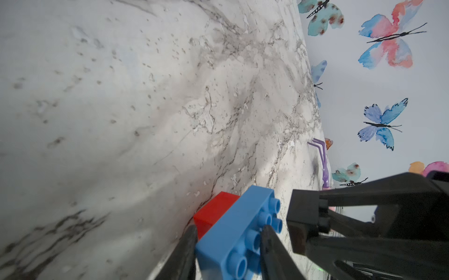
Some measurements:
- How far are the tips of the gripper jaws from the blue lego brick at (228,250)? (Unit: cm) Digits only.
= 1.9
